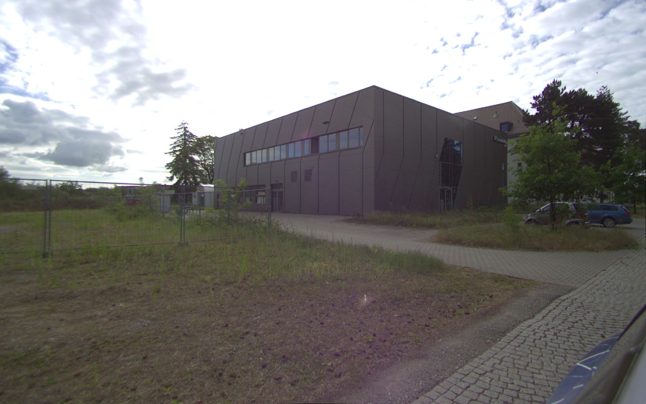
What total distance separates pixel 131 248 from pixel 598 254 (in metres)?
13.5

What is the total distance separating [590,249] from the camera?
35.0 feet

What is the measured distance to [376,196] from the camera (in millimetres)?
25877

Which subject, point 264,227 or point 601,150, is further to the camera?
point 601,150

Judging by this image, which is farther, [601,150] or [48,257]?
[601,150]

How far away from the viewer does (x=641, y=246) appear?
11.3m

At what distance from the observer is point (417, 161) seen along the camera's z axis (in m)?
29.7

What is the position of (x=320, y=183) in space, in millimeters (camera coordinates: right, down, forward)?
(144, -1303, 30771)

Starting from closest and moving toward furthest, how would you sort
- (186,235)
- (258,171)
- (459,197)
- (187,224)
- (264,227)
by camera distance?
(186,235) < (264,227) < (187,224) < (459,197) < (258,171)

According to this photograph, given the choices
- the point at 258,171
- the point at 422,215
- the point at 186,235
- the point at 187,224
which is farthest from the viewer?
the point at 258,171

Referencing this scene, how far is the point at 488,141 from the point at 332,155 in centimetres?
2159

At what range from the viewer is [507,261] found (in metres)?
8.44

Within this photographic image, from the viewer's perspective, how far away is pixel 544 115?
4594cm

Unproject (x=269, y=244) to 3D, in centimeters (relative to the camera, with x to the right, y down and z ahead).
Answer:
(-153, 138, 1037)

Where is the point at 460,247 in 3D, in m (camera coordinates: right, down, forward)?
(4.55, 1.52, 10.71)

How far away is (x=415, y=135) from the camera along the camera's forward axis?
29.6 meters

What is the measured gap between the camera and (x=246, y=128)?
40.6 meters

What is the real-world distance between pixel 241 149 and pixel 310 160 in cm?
1370

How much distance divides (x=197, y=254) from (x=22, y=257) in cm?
433

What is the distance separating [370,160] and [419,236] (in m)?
13.4

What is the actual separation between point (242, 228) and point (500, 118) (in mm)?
60172

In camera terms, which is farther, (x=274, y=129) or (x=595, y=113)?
(x=595, y=113)

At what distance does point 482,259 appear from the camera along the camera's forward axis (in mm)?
8658
